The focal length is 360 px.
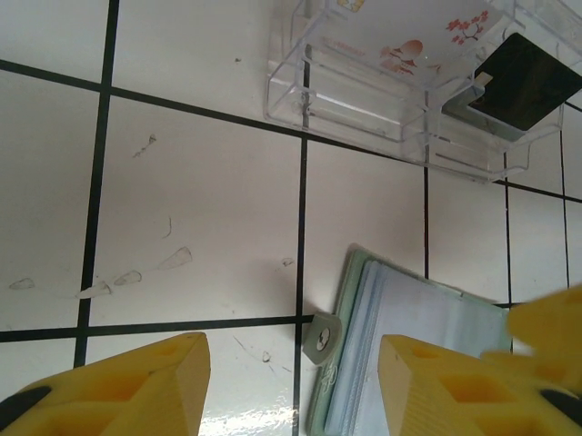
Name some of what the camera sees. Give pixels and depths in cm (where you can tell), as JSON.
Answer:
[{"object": "card holder", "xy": [364, 331], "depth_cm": 19.9}, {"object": "black credit card", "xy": [519, 82], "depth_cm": 21.1}, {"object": "tiled table", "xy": [199, 209], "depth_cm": 16.7}, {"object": "pale credit card", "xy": [410, 45], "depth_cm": 18.4}, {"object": "clear plastic tray", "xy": [346, 104]}]

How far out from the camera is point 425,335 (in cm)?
22.4

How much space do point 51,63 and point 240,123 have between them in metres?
0.082

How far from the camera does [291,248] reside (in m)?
0.190

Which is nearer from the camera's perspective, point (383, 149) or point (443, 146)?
point (383, 149)

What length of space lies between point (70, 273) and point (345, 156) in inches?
5.96

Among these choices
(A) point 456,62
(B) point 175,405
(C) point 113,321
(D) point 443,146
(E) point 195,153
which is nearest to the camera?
(B) point 175,405

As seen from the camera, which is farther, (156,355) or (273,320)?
(273,320)

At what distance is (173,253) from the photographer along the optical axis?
159 millimetres

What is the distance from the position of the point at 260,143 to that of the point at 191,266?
7.1 centimetres

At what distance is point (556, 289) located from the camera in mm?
326

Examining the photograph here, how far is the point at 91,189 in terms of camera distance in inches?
5.72

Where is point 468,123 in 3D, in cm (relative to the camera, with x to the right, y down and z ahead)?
(11.8, -6.4, 23.5)

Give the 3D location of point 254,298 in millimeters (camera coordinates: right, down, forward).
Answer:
(-17, 39, 177)

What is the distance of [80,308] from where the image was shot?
140 millimetres

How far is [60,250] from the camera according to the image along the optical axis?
138 millimetres

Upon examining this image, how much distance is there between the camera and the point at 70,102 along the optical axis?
144 millimetres

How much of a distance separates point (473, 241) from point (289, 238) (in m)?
0.159
